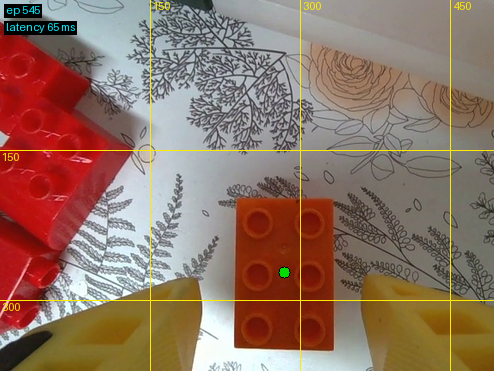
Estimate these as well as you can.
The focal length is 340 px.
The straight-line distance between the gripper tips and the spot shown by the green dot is 1.0 cm.
